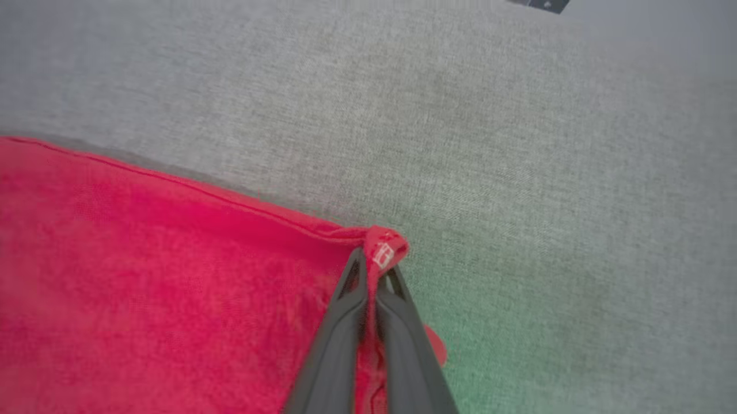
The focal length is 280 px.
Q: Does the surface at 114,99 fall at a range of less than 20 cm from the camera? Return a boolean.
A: true
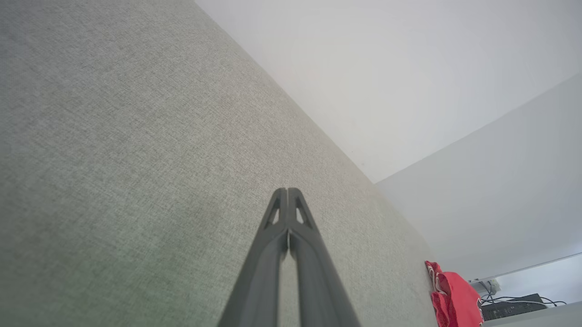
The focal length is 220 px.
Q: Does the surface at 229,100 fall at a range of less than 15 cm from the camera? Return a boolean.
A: false
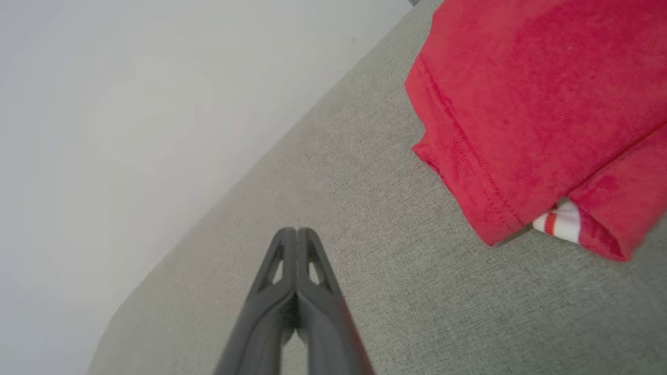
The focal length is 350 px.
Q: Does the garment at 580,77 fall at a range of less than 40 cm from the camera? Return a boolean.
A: true
